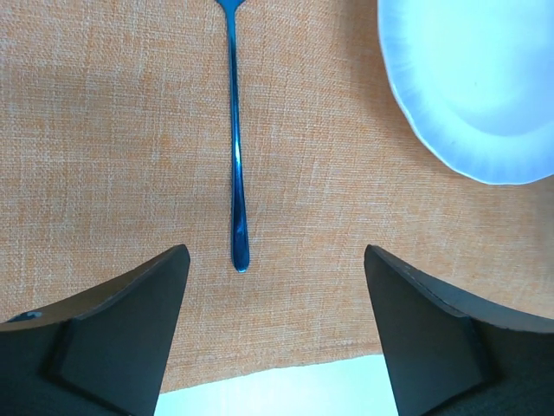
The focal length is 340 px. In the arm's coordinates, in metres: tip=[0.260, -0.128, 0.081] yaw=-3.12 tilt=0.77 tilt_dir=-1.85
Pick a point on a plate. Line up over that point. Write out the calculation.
Plate: pixel (470, 62)
Spot straight below the gripper: (246, 223)
Offset right in the picture ≈ 0.155 m
Offset up in the picture ≈ 0.107 m
Picture right, in the arm's axes = (cos(yaw), sin(yaw)) = (cos(-3.12), sin(-3.12)) = (-1.000, -0.022)
Picture up, in the arm's axes = (-sin(yaw), cos(yaw)) = (0.022, -1.000)
Move = offset right × picture right + offset up × picture up = 0.155 × (-1.000, -0.022) + 0.107 × (0.022, -1.000) = (-0.153, -0.110) m
Goal = tip + move = (0.260, -0.128) + (-0.153, -0.110) = (0.107, -0.238) m
Length of the move = √((-0.153)² + (-0.110)²) = 0.188 m
Lined up already (within 0.02 m)? 0.188 ≥ 0.02, so no
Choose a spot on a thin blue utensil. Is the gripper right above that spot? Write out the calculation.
Thin blue utensil: pixel (239, 230)
Spot straight below the gripper: (246, 223)
Offset right in the picture ≈ -0.005 m
Offset up in the picture ≈ -0.004 m
Picture right, in the arm's axes = (cos(yaw), sin(yaw)) = (cos(-3.12), sin(-3.12)) = (-1.000, -0.022)
Picture up, in the arm's axes = (-sin(yaw), cos(yaw)) = (0.022, -1.000)
Move = offset right × picture right + offset up × picture up = -0.005 × (-1.000, -0.022) + (-0.004) × (0.022, -1.000) = (0.005, 0.004) m
Goal = tip + move = (0.260, -0.128) + (0.005, 0.004) = (0.265, -0.124) m
Length of the move = √(0.005² + 0.004²) = 0.006 m
Lined up (within 0.02 m)? 0.006 < 0.02, so yes
